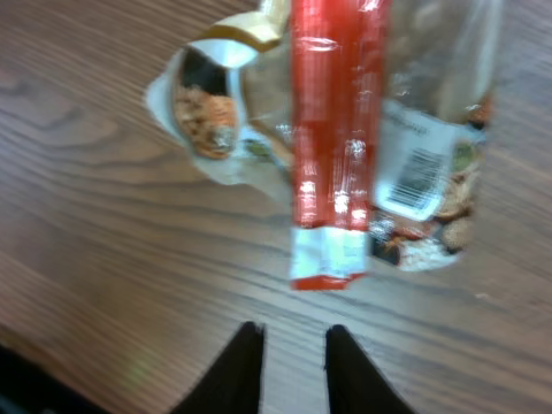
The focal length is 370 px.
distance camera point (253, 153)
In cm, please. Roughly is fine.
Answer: Close to 15 centimeters.
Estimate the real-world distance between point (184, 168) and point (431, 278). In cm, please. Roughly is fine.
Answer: Around 13 centimeters.
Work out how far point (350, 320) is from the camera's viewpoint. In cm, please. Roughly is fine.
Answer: That's 19 centimeters.
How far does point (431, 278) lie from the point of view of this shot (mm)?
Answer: Maybe 167 millimeters.
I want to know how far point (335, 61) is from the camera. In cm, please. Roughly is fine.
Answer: Around 11 centimeters.
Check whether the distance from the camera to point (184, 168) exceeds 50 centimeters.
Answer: nope
